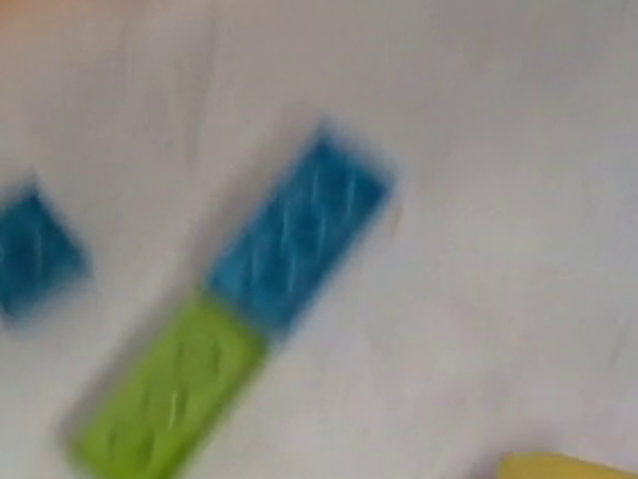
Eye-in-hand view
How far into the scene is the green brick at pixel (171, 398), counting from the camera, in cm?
27
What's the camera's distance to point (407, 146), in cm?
32
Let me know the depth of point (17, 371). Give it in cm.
28
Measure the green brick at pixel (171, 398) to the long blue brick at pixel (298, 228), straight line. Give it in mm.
66
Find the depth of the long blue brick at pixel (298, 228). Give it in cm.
28
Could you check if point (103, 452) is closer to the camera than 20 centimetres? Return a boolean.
false
